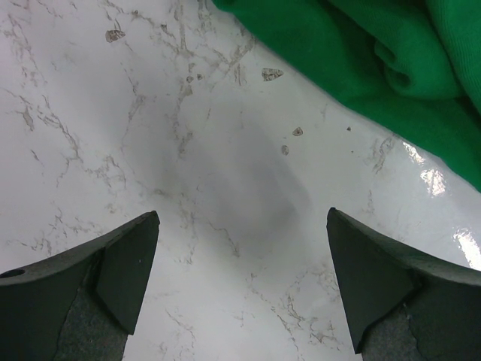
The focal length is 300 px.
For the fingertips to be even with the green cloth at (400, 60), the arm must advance 3.3 cm.
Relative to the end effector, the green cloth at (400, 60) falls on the right.
